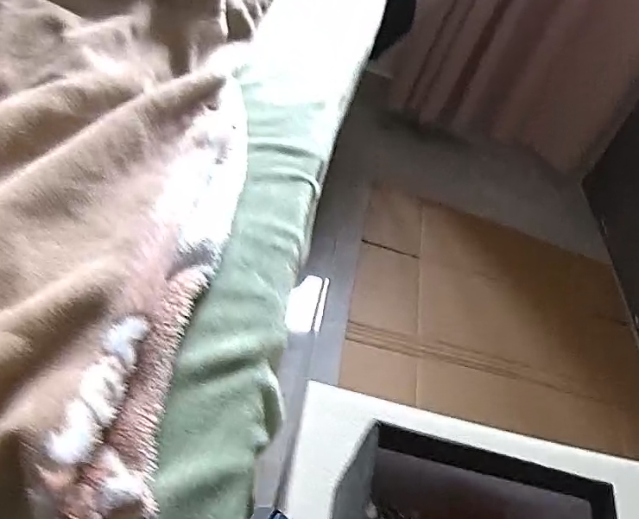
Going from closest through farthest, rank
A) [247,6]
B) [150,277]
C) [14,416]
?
1. [14,416]
2. [150,277]
3. [247,6]

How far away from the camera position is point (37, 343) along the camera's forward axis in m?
0.19

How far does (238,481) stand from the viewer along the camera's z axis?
0.22 m

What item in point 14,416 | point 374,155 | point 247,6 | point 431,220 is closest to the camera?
point 14,416

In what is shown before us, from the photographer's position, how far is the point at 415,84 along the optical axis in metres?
1.45

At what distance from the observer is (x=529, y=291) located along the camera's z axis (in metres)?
1.11

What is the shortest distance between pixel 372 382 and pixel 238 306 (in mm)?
584

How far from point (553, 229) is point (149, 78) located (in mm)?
1252

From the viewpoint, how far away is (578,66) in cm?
132.5

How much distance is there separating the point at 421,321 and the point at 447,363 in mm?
99

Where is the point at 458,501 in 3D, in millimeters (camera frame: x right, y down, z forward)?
(51, 92, 182)

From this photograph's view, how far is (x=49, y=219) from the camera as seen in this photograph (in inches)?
9.29

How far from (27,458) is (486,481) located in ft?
0.56

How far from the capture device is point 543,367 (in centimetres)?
94.3

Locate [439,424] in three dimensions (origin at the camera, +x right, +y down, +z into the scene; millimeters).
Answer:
(60, 83, 254)

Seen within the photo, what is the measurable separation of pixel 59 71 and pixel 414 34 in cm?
124.8

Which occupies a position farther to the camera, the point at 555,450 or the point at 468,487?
the point at 555,450

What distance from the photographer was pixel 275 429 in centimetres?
27.5

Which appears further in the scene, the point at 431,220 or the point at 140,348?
the point at 431,220

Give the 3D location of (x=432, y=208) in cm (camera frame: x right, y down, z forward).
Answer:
(26.6, -12.5, 126.2)

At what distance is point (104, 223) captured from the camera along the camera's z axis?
0.857 feet

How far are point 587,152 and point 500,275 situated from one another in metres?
0.69

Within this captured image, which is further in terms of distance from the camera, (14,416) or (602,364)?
(602,364)
